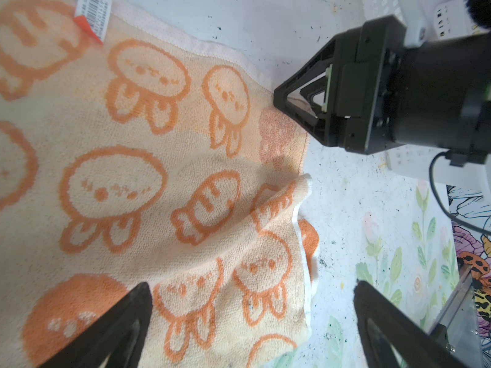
> In the picture, is moving to the barcode tag seen at x=86, y=16 from the centre a move away from or towards the right edge?
away from
> Seen from the camera, to align the gripper with the barcode tag seen at x=86, y=16, should I move the barcode tag seen at x=86, y=16 right or left?
right
